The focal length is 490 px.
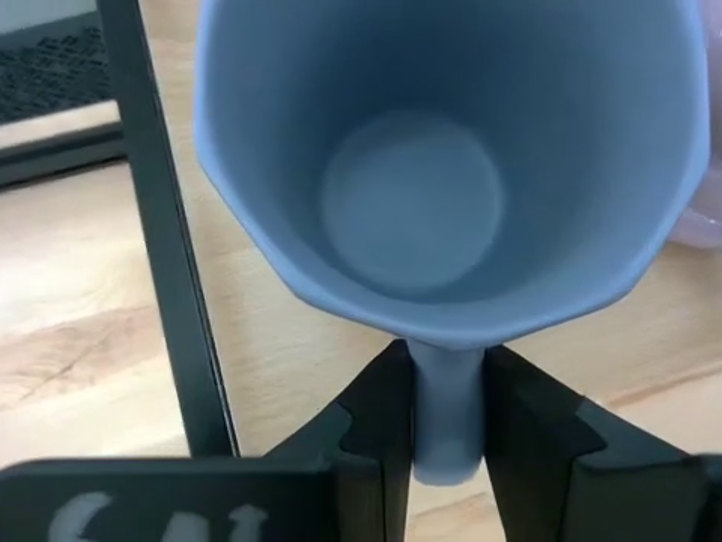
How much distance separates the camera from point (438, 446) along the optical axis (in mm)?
92

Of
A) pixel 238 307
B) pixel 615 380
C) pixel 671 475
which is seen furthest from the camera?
pixel 615 380

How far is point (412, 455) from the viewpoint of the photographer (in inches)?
3.63

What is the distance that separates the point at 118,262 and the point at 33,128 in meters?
0.104

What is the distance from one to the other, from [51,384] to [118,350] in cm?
4.5

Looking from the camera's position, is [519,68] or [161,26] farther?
[161,26]

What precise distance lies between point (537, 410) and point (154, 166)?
13.0 cm

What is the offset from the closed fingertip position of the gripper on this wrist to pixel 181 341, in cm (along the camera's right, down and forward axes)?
(-6.8, -0.1, 3.2)

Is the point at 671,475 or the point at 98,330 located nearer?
the point at 671,475

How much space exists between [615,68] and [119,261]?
31.7 centimetres

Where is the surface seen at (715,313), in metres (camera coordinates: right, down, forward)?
(0.247, 0.030, 0.320)

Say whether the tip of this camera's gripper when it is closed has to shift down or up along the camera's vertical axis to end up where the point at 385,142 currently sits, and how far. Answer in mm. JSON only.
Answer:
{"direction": "up", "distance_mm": 55}

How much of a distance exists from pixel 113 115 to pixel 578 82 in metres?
0.322

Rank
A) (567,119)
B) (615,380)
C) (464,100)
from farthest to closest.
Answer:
1. (615,380)
2. (464,100)
3. (567,119)

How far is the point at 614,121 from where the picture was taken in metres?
0.092

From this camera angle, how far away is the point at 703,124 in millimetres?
72

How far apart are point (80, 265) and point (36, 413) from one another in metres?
0.095

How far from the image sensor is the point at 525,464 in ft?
0.231

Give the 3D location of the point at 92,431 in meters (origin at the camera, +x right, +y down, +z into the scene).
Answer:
(-0.166, 0.100, 0.312)

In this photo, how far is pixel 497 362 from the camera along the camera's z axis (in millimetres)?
89

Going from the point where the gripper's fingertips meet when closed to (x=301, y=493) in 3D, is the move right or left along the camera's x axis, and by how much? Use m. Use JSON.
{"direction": "left", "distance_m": 0.022}

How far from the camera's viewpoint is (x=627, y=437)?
0.060m

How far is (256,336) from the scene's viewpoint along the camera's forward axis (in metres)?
0.173

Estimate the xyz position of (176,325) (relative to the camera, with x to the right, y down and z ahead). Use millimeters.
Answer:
(-52, 16, 141)

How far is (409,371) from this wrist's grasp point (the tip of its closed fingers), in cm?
2.2

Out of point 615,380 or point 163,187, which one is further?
point 615,380

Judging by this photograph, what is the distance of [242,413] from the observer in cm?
16.9
